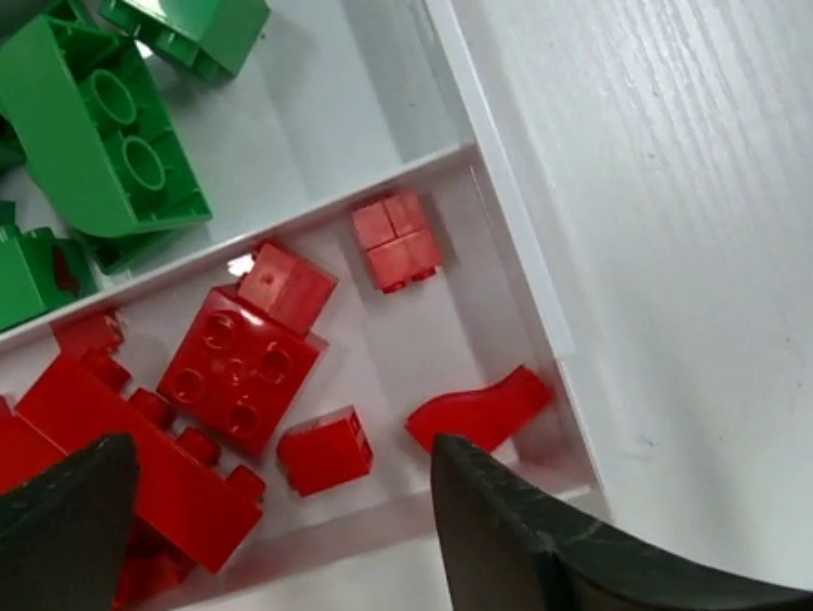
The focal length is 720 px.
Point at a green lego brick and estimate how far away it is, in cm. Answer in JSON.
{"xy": [84, 106], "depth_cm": 14.6}
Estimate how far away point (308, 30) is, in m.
0.180
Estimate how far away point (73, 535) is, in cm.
11.3
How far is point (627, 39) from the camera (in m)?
0.172
